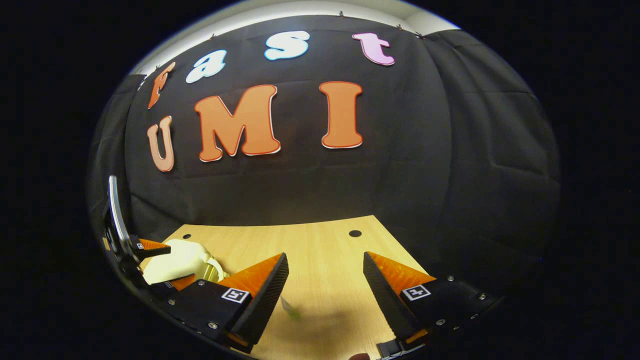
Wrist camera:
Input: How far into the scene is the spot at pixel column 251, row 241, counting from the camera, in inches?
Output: About 23.7 in
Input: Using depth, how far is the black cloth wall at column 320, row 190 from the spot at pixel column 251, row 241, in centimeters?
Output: About 39.4 cm
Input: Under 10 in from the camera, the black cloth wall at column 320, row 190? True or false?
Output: False
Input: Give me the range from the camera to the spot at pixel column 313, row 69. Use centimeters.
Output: About 48.2 cm
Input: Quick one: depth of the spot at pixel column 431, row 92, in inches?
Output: About 19.3 in
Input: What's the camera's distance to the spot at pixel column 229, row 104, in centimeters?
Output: About 48.8 cm
